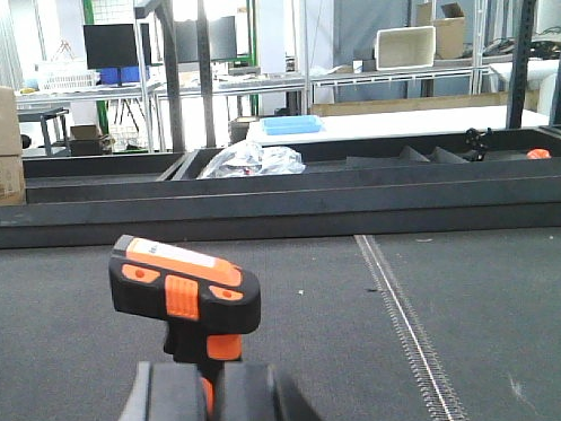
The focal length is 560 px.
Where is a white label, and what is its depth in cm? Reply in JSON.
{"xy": [146, 247], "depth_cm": 37.9}
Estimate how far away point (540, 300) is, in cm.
65.4
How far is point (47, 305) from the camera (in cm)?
75.4
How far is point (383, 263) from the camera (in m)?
0.794
